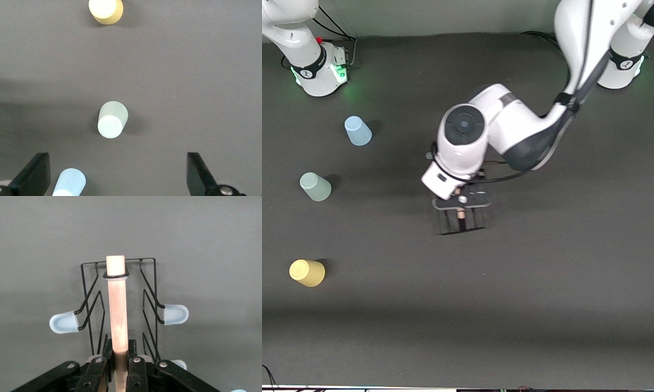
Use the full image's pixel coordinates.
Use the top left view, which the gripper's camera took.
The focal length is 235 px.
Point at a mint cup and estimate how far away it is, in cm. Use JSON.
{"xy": [113, 119], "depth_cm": 52.3}
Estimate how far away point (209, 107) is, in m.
0.602
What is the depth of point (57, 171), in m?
0.651
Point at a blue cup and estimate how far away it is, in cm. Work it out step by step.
Location: (68, 189)
Endpoints: (56, 183), (79, 195)
Size in the image = √((79 - 56)² + (195 - 183)²) = 26 px
True size ≈ 6.7 cm
Depth = focal length × true size / size in the image = 235 × 6.7 / 26 = 60.6 cm
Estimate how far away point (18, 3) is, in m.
0.570
